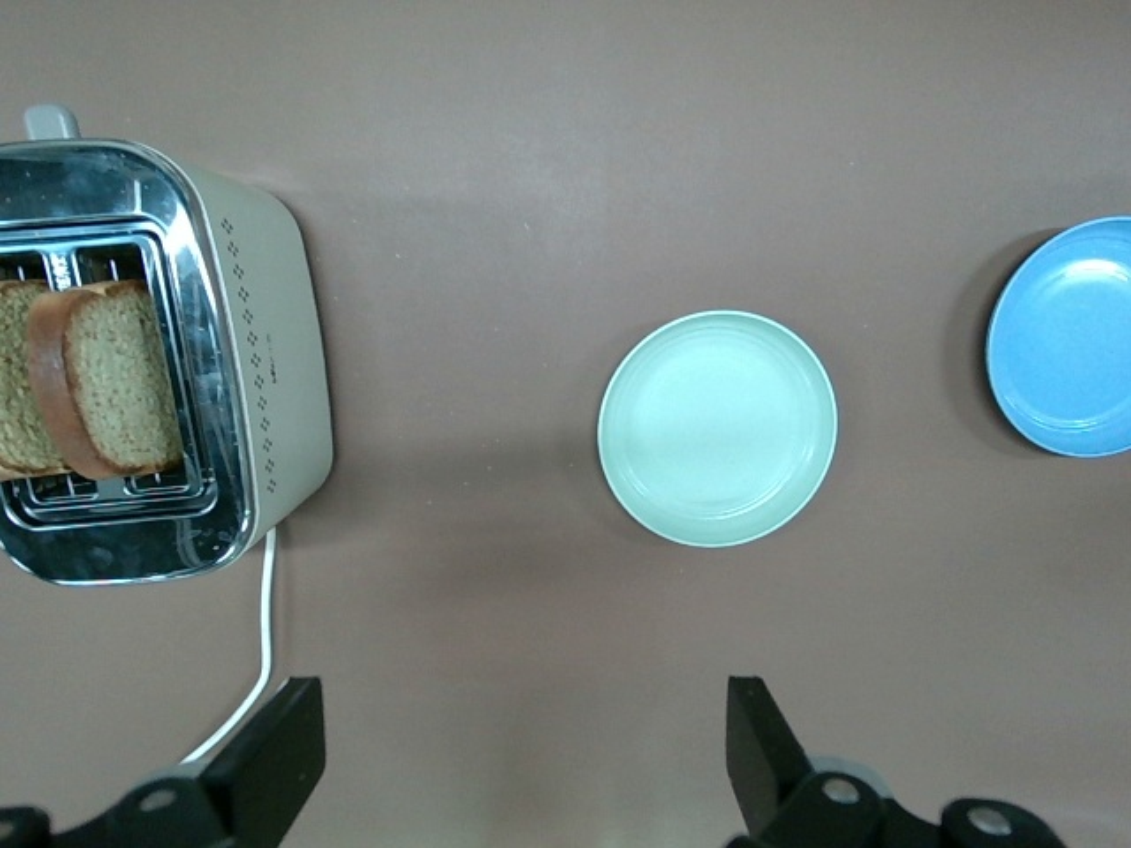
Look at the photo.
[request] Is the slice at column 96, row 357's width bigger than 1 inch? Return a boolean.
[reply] true
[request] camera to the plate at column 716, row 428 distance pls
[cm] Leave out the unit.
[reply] 58.0
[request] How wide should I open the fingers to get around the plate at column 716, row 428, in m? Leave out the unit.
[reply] 0.199
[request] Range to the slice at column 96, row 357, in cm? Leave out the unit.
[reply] 35.1
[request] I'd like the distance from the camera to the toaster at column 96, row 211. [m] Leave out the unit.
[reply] 0.359
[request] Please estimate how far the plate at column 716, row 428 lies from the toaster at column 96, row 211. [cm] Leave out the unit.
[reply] 44.9
